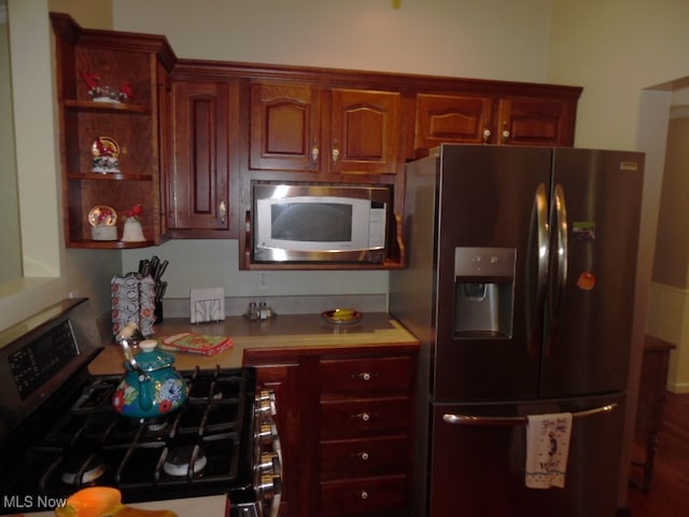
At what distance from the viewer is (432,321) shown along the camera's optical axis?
6.07ft

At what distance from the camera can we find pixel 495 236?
1777 millimetres

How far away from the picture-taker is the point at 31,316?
1.41 metres

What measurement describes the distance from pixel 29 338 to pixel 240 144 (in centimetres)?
125

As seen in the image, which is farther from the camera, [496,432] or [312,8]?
[312,8]

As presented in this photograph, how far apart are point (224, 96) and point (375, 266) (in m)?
1.08

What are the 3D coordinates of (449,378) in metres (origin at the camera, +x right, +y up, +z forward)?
(0.43, -0.50, 1.83)

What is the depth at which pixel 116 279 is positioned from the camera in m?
1.96

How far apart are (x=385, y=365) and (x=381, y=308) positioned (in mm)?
603

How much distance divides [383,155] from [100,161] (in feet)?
4.14

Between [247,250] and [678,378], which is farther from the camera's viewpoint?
[678,378]

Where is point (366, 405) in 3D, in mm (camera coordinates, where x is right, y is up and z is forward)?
(102, -677, 2037)

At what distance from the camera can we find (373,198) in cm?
215

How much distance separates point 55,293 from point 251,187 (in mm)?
917

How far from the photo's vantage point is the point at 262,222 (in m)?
2.06

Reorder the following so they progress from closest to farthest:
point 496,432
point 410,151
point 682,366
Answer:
point 496,432 → point 410,151 → point 682,366

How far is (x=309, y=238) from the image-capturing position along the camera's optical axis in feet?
6.92

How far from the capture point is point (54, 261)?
1.64 m

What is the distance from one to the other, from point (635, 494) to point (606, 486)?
0.55 m

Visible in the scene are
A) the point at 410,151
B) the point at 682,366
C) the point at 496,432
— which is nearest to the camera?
the point at 496,432

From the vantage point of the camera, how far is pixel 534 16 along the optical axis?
2617mm

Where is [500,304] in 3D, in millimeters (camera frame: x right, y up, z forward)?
(664, -195, 1885)

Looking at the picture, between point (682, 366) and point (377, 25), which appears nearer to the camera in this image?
point (377, 25)
